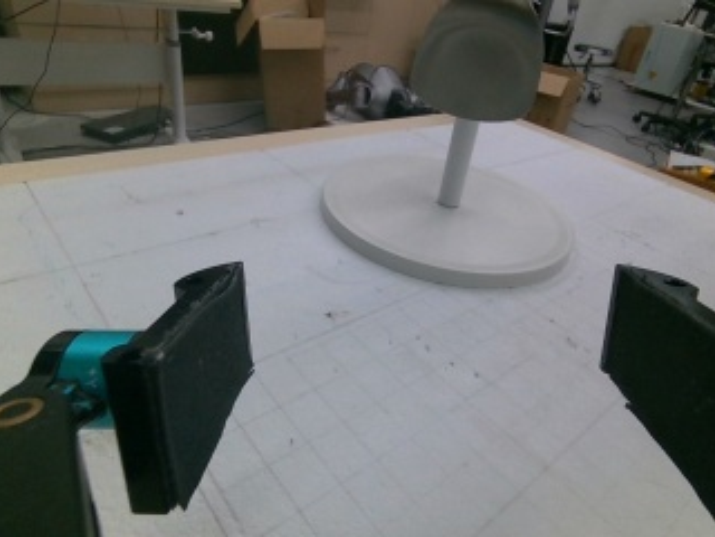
### Would you say the ladle bowl at <477, 54> lies more than 10 centimetres from where the camera is?
[1] No
[2] Yes
[2]

### Camera distance of pixel <465, 307>?
[1] 17 centimetres
[2] 31 centimetres
[2]

### Tell me if pixel <389, 34> is nearer to the camera than 600 centimetres.
[1] Yes
[2] No
[1]

### Looking at this photo, is pixel <92, 32> farther from the camera than pixel <383, 256>?
[1] Yes
[2] No
[1]

### Which is farther away in this picture, pixel <579, 247> or pixel <461, 283>?
[1] pixel <461, 283>
[2] pixel <579, 247>
[2]

### Report the depth value at pixel <159, 128>.
[1] 218 centimetres
[2] 417 centimetres
[3] 799 centimetres
[4] 114 centimetres
[1]

